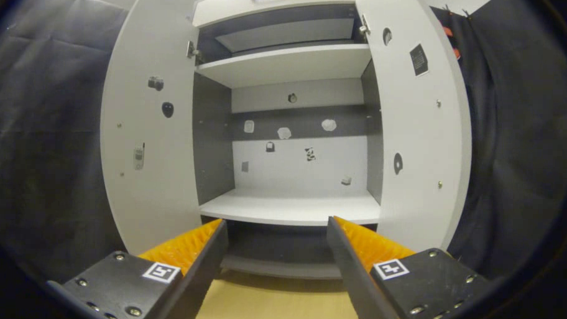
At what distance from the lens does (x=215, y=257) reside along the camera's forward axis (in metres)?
0.114

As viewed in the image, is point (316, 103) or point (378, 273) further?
point (316, 103)

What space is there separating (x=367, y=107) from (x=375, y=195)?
312mm

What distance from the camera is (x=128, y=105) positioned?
0.845ft

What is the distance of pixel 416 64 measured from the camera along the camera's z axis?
0.184m

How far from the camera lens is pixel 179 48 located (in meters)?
0.369

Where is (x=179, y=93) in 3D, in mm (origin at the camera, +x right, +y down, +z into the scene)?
(-249, -174, 406)

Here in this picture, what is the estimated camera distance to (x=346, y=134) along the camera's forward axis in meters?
0.675

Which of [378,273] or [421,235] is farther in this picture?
[421,235]

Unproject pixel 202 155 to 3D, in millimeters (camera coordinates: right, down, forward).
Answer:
(-233, -8, 539)

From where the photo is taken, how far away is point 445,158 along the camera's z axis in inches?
6.21

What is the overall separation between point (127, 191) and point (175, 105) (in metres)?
0.247

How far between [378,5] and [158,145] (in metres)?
0.530

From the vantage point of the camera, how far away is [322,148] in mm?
701

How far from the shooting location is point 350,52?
39.6 centimetres

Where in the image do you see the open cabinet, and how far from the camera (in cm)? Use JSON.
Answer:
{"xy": [286, 97], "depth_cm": 69.5}

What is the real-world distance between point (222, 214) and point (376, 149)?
467 mm

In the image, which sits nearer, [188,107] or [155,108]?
[155,108]
